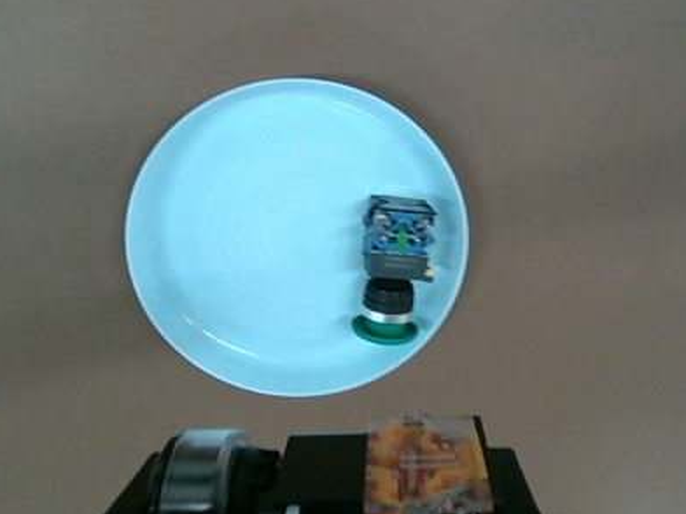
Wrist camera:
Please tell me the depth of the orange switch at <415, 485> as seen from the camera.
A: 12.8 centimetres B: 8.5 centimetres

A

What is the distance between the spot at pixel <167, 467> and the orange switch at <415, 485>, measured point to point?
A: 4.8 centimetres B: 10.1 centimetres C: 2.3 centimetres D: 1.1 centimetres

A

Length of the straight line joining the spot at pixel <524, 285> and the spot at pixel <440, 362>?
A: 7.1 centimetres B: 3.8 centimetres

A

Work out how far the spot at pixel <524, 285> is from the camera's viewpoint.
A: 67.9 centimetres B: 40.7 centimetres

B

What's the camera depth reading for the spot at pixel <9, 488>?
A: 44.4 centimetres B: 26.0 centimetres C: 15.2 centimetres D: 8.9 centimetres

A

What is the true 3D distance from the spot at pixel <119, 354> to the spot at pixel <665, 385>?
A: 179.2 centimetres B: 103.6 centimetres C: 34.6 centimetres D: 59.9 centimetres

C

